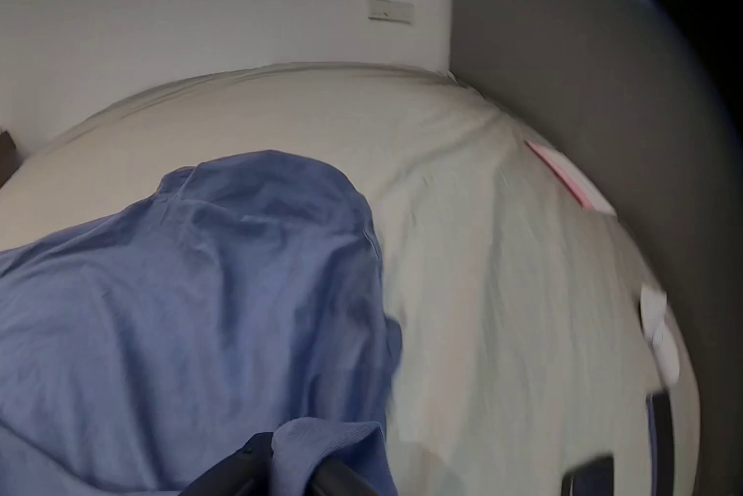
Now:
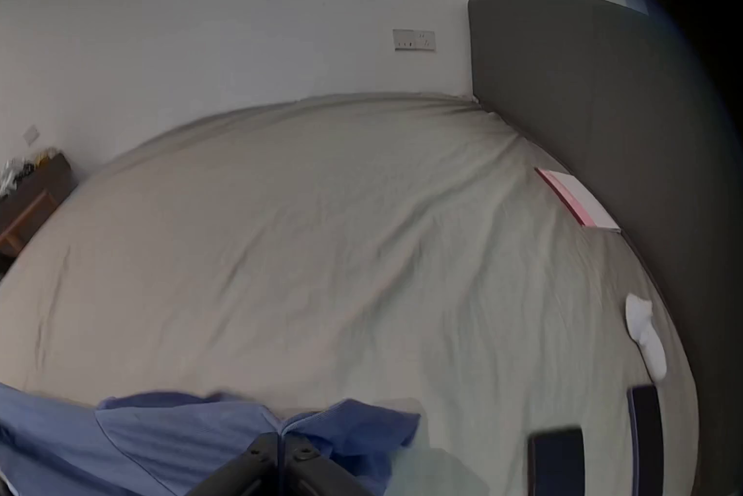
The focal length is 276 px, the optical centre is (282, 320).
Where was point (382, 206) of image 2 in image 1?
[357, 161]
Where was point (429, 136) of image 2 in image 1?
[408, 100]
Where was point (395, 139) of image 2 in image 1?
[369, 100]
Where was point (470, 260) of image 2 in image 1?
[478, 230]
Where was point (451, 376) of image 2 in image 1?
[471, 396]
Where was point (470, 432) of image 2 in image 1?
[498, 478]
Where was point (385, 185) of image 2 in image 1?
[360, 140]
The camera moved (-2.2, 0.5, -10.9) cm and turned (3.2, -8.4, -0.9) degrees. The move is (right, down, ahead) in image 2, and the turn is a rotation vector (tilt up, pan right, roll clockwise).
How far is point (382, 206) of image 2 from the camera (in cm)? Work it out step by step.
Match in image 1: (357, 161)
Lens distortion: too large to triangulate
Depth ≈ 39.8 cm
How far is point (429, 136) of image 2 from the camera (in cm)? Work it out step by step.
Match in image 1: (408, 100)
Lens distortion: too large to triangulate
Depth ≈ 53.0 cm
